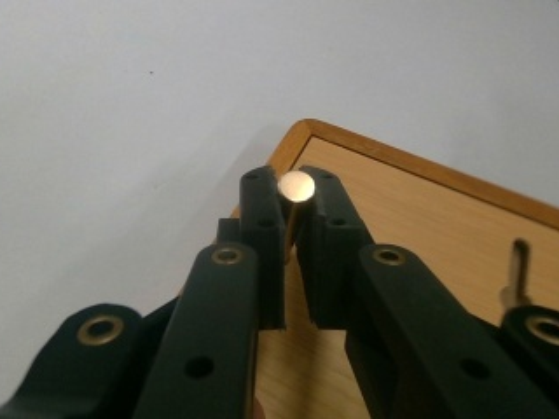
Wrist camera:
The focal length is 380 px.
How much farther from the viewer is point <207, 84> than the small brass-coloured peg at pixel <296, 185>? Answer: 7.2cm
Estimate how far from the lens point <519, 229> is. Answer: 16.0cm
How much distance separates the camera from point <62, 304>? Answer: 11.1cm
Determine whether point <184, 381> is positioned farther from the camera than point <358, 229>. Answer: nope
Find the depth of point <89, 103>. Answer: 14.5cm
Judging from the image, how far is the small brass-coloured peg at pixel <296, 185> from point <358, 229>? Answer: 2.2cm
What's the depth to point <463, 254>? Answer: 14.5cm
